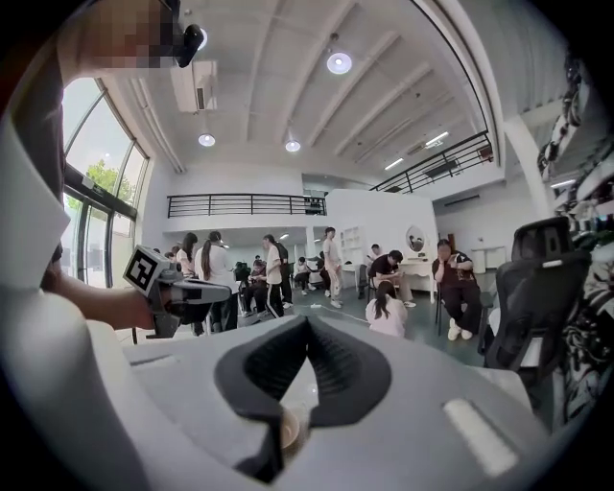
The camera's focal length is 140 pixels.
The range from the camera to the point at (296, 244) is 7.420 m.
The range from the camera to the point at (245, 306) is 2.911 m.
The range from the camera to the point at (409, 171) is 4.165 m.
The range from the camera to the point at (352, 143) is 5.947 m.
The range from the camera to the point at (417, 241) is 2.784 m.
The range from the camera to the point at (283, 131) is 4.885 m.
